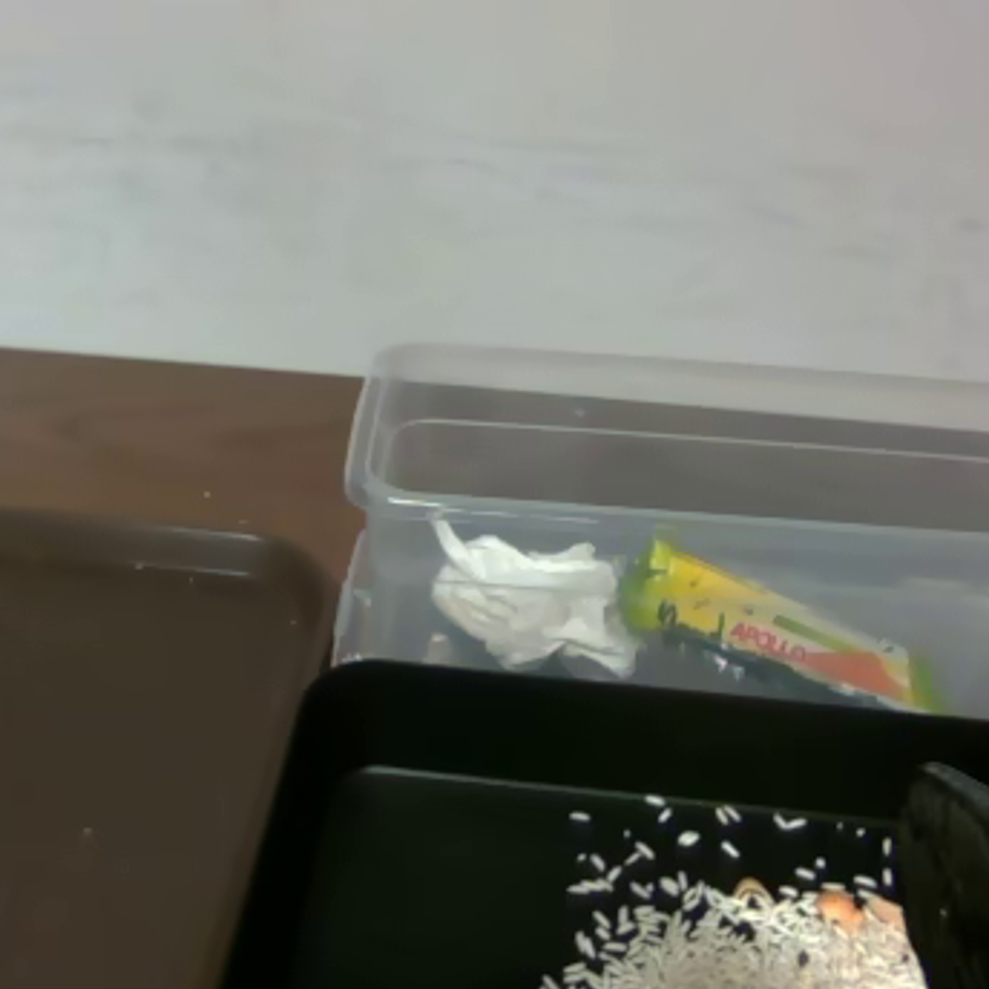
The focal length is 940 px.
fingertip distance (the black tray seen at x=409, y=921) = 7.7 inches.
